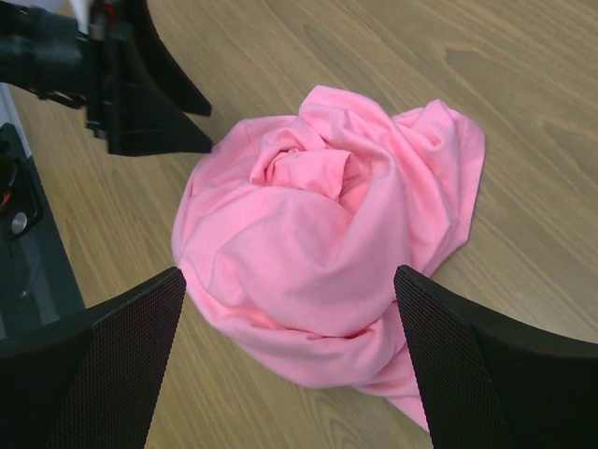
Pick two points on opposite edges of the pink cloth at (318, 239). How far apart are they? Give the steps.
Physical size: about 25.8 cm
Edge pixels: (289, 379), (350, 93)
Apparent size = sqrt((350 - 289)^2 + (379 - 93)^2) = 292 px
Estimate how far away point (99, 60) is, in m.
0.259
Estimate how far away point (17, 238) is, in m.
0.497
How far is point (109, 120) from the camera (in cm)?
27.6
